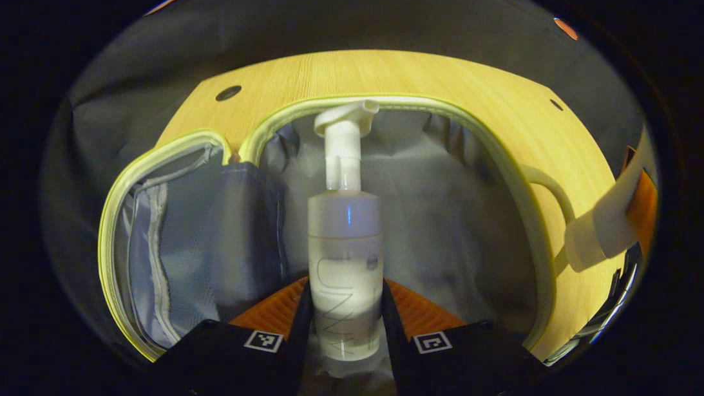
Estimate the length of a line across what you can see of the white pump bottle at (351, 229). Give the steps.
Physical span ≈ 4.1 cm
Endpoints: (308, 231), (380, 229)
Span in the image = √((380 − 308)² + (231 − 229)²) = 72 px
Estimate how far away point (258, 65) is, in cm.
37.6
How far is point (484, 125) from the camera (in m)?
0.177
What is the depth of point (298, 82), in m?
0.324
